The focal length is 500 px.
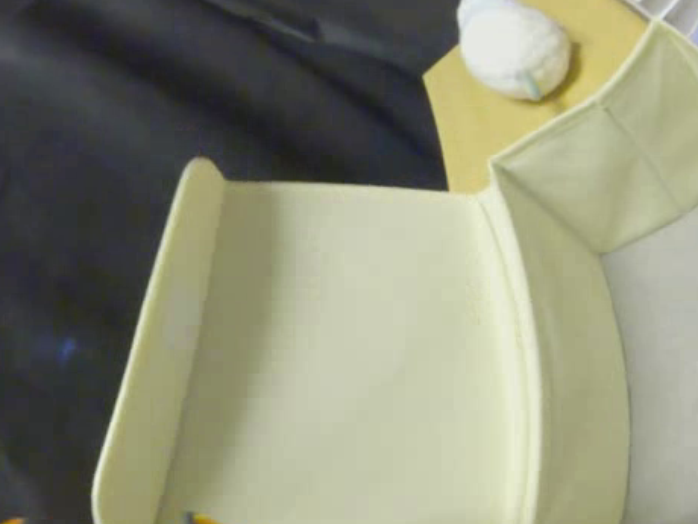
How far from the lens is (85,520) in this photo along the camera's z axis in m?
0.34

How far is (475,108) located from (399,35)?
0.27 metres

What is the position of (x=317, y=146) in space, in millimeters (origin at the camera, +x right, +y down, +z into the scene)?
(-33, -181, 684)

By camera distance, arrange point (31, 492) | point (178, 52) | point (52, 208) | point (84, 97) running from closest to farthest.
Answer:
1. point (31, 492)
2. point (52, 208)
3. point (84, 97)
4. point (178, 52)

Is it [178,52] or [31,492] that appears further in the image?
[178,52]

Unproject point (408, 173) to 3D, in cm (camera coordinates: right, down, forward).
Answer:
(10.2, -15.3, 77.1)

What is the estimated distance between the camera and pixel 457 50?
2.332ft

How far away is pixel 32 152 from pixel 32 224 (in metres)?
0.10

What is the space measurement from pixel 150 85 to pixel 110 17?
0.18 meters

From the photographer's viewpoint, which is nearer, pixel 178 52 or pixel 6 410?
pixel 6 410

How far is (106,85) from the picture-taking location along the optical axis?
1.691 ft

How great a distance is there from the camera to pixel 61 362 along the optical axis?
381 mm

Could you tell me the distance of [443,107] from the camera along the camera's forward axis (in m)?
0.72

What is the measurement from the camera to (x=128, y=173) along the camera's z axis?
1.607ft

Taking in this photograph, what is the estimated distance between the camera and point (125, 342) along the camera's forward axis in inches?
16.64

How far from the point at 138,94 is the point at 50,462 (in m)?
0.48

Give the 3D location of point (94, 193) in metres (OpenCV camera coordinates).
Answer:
(-0.253, -0.087, 0.460)

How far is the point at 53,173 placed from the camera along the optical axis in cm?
44.1

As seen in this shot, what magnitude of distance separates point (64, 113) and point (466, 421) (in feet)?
1.70

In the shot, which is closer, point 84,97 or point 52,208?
point 52,208

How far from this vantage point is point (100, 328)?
0.41 metres

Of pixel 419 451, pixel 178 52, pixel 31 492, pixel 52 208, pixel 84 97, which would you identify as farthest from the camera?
pixel 178 52

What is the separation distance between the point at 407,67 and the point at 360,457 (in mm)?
846
